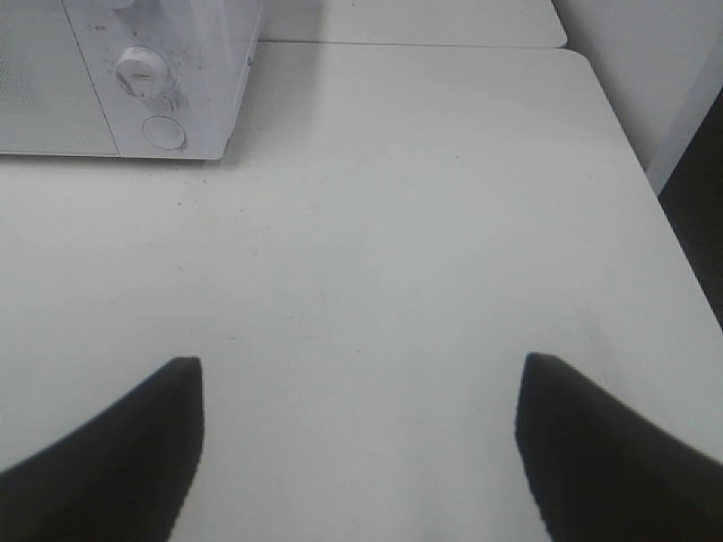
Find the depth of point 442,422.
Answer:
37.1 centimetres
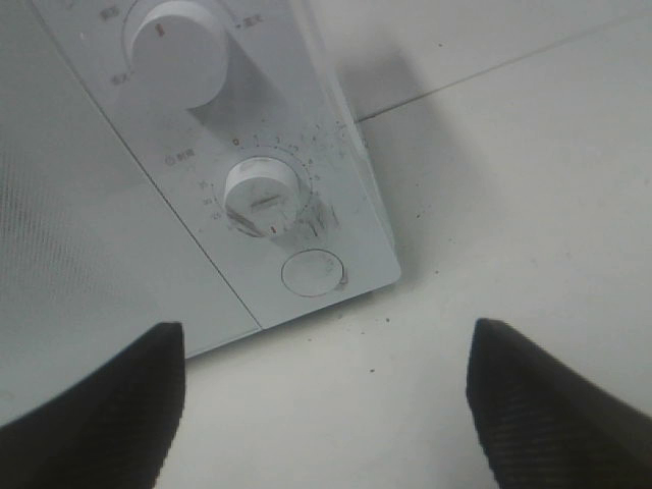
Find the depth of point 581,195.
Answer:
32.9 centimetres
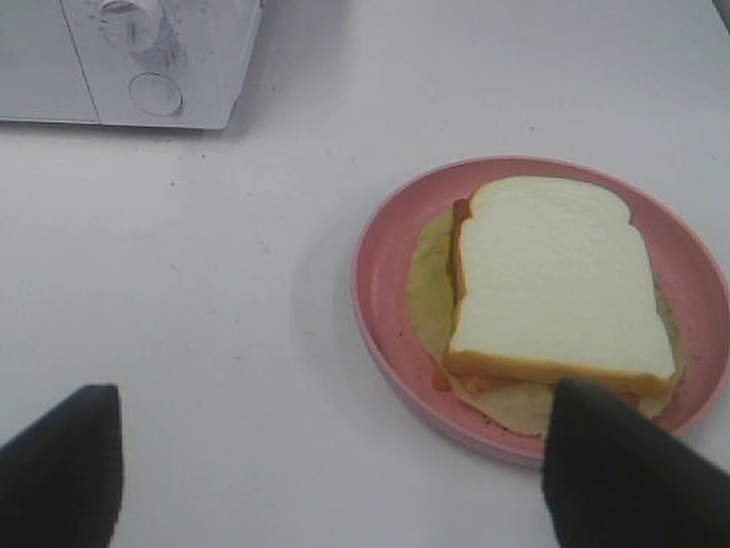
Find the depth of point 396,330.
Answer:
42.7 centimetres
